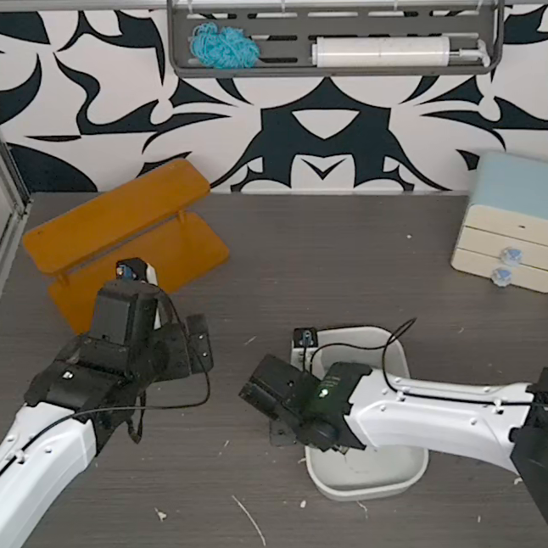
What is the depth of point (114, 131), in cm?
115.7
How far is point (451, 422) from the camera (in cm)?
56.4
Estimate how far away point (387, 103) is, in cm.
111.1
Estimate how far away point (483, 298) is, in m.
1.097
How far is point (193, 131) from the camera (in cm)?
114.8
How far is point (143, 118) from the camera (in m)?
1.127
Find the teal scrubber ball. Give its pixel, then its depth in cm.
(213, 43), 92.1 cm
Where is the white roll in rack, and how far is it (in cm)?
(326, 52), 91.7 cm
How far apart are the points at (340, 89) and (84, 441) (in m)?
0.756
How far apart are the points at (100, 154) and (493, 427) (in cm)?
90.7
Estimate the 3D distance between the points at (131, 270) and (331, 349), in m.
0.269
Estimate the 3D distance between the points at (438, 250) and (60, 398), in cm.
73.6
